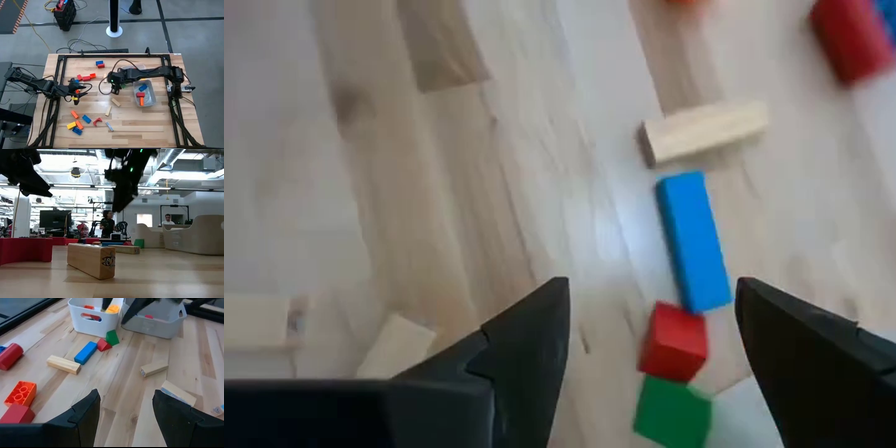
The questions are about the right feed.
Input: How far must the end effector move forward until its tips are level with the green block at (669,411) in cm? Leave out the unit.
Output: 6.4
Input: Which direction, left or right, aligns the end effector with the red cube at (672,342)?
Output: right
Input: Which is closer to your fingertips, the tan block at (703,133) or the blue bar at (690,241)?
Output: blue bar
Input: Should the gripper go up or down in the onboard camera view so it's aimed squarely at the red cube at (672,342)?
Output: down
